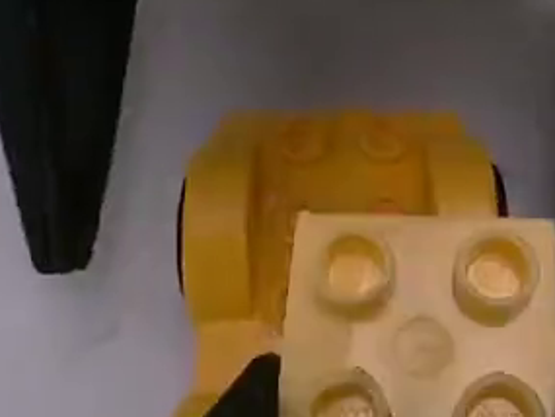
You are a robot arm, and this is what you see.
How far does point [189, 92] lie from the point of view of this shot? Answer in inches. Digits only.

7

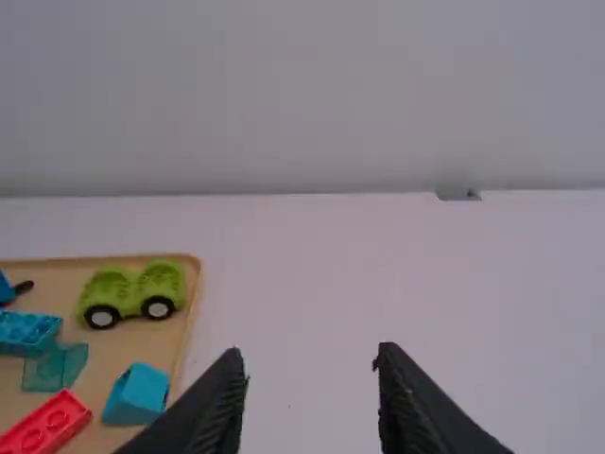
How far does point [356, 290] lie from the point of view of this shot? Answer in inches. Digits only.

15

